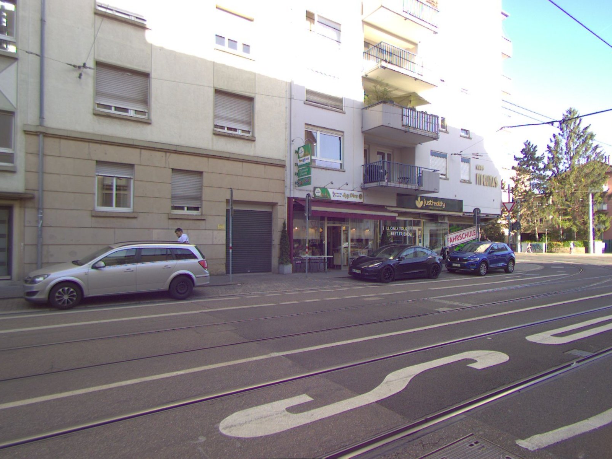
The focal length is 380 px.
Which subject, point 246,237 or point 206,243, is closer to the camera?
point 206,243

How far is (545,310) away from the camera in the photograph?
7.87 metres

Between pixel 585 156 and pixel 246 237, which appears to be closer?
pixel 246 237

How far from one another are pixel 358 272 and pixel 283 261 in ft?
10.6

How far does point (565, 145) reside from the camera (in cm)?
5411

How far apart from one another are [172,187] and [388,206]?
11.4 metres

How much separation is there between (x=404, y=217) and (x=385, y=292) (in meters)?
12.9

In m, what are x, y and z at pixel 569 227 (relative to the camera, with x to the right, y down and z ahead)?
(38.15, -0.29, 55.04)

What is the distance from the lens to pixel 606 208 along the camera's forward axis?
194ft

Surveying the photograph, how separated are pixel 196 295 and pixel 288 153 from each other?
8.31m

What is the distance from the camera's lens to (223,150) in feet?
49.0

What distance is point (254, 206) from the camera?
1621 cm

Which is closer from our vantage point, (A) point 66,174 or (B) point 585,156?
(A) point 66,174

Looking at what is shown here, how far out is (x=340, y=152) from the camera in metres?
18.6

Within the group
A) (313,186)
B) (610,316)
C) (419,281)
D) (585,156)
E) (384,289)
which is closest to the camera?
(610,316)

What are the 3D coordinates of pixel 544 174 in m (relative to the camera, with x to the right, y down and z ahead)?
(37.16, -8.23, 59.38)

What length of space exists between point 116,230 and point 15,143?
3758 mm

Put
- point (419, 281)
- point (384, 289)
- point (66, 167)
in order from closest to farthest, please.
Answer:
1. point (384, 289)
2. point (66, 167)
3. point (419, 281)

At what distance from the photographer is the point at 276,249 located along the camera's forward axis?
16434 millimetres

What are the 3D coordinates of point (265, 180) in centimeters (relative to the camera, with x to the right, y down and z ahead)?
(-175, -201, 1611)

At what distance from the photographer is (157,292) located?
34.5 feet

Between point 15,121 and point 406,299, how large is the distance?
1241 cm

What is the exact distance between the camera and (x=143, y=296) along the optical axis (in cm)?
1006
